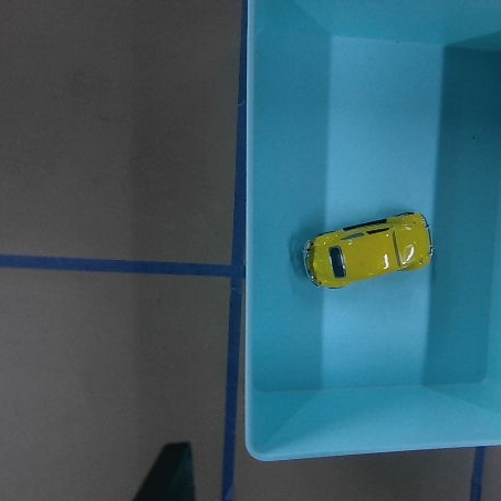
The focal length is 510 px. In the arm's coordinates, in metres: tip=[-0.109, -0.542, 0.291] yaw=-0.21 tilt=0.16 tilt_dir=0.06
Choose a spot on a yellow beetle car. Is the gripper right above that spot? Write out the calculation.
Yellow beetle car: at (363, 251)
Where the gripper would land: (272, 317)
Gap right in the picture ~ 0.070 m
Gap up in the picture ~ 0.056 m
Picture right, in the arm's axes = (cos(yaw), sin(yaw)) = (cos(-0.21), sin(-0.21)) = (0.978, -0.208)
Picture up, in the arm's axes = (-sin(yaw), cos(yaw)) = (0.208, 0.978)
Move = gap right * picture right + gap up * picture up = 0.070 * (0.978, -0.208) + 0.056 * (0.208, 0.978) = (0.080, 0.040) m
Goal = tip + move = (-0.109, -0.542) + (0.080, 0.040) = (-0.029, -0.502) m
Length of the move = sqrt(0.080**2 + 0.040**2) = 0.089 m
Lined up (within 0.02 m)? 0.089 >= 0.02, so no
